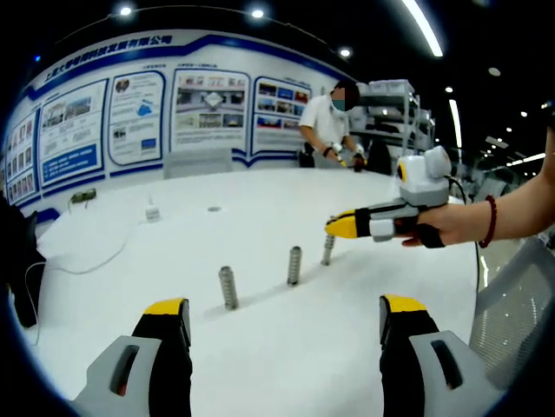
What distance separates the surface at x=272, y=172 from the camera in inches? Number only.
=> 44.2
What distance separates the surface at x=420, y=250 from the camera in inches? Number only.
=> 12.3
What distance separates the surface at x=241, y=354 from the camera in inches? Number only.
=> 5.3
